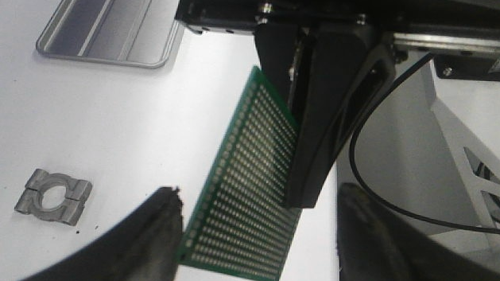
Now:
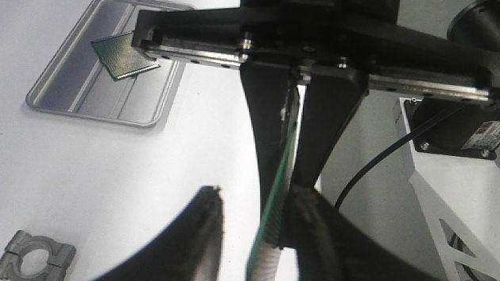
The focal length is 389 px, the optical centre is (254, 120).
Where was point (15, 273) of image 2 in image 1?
[36, 207]
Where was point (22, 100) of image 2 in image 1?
[33, 47]
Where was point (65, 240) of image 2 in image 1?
[81, 177]
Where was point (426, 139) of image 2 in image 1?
[449, 64]
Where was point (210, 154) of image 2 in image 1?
[219, 92]
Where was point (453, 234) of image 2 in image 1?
[480, 163]
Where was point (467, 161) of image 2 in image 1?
[495, 86]
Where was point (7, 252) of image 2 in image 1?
[27, 189]
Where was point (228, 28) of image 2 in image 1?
moved
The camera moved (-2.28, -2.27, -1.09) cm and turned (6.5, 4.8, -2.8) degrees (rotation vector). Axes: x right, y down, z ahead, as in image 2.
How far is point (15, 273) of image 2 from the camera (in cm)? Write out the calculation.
In image 1: (36, 207)
Lens distortion: small
Without the rotation = (36, 207) rotated by (-6.5, -4.8, 2.8) degrees = (-23, 248)
Shift in x = -23 - 15 = -38 px
Pixels from centre = -23 - 254 = -277 px
Depth = (focal length · move right - pixels from centre · move ahead) / shift = (389 · (-2.28) - (-277) · (-1.09)) / (-38) = (-886.92 - 301.93) / (-38) = -1188.85 / (-38) = 31.3 cm
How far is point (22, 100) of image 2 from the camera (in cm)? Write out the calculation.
In image 1: (33, 47)
Lens distortion: small
Without the rotation = (33, 47) rotated by (-6.5, -4.8, 2.8) degrees = (-5, 77)
Shift in x = -5 - 22 = -27 px
Pixels from centre = -5 - 254 = -259 px
Depth = (focal length · move right - pixels from centre · move ahead) / shift = (389 · (-2.28) - (-259) · (-1.09)) / (-27) = (-886.92 - 282.31) / (-27) = -1169.23 / (-27) = 43.3 cm
